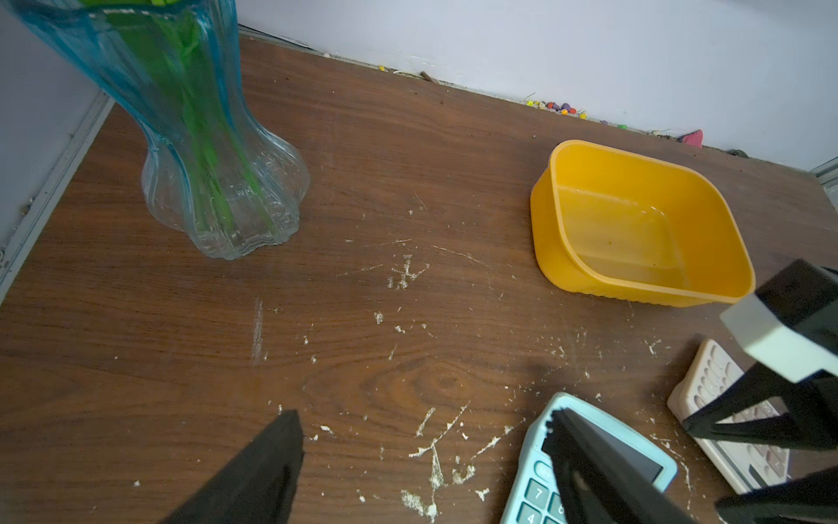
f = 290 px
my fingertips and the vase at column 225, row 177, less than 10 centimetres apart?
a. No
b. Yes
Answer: a. No
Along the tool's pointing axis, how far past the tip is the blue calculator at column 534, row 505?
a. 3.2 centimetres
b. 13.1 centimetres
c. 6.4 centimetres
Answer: c. 6.4 centimetres
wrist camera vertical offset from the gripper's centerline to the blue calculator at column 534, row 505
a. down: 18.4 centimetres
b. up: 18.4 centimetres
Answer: a. down: 18.4 centimetres
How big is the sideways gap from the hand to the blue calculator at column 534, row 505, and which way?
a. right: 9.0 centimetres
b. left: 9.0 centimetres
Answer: a. right: 9.0 centimetres
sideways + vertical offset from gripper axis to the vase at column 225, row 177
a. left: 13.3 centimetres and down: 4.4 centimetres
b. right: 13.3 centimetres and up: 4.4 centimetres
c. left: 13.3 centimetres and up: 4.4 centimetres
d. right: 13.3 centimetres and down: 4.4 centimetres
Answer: c. left: 13.3 centimetres and up: 4.4 centimetres
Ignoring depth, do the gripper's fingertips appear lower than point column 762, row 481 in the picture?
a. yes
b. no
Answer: b. no
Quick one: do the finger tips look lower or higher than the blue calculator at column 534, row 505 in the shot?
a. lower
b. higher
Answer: b. higher
